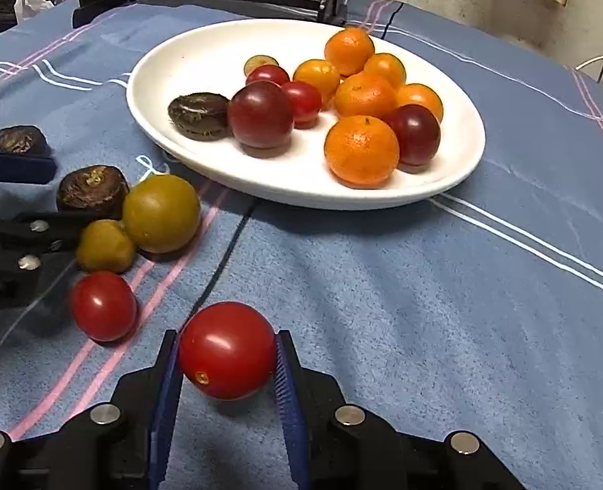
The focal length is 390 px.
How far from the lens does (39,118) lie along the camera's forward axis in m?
0.250

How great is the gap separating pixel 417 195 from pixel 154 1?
498 millimetres

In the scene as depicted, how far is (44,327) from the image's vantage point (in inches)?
5.78

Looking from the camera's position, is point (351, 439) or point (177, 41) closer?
point (351, 439)

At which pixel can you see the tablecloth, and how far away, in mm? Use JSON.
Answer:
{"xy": [477, 320], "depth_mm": 182}

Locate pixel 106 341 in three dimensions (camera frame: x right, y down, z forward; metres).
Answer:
(-0.079, 0.041, 0.142)

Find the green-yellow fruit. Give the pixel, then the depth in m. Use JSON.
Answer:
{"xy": [161, 214], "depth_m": 0.166}

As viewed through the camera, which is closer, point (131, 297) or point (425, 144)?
point (131, 297)

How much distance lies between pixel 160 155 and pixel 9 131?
0.118m

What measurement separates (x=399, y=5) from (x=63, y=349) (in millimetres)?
639

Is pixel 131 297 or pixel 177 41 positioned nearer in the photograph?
pixel 131 297

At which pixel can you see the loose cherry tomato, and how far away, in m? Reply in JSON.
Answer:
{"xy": [103, 306], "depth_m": 0.139}

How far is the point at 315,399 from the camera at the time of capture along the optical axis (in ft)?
0.293

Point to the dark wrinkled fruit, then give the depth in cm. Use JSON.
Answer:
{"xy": [92, 189], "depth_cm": 18.3}

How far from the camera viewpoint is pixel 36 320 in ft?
0.484

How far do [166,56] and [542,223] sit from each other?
0.313 meters

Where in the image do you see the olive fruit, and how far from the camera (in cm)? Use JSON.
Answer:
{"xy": [105, 246], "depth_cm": 16.4}

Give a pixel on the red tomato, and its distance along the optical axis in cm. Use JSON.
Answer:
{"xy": [227, 351], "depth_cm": 10.6}

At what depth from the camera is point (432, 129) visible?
0.222 metres

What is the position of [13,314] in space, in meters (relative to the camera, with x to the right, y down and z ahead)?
(-0.136, 0.034, 0.146)

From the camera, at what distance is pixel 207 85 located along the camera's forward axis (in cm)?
28.5

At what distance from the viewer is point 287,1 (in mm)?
402

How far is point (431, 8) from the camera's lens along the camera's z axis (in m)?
0.902
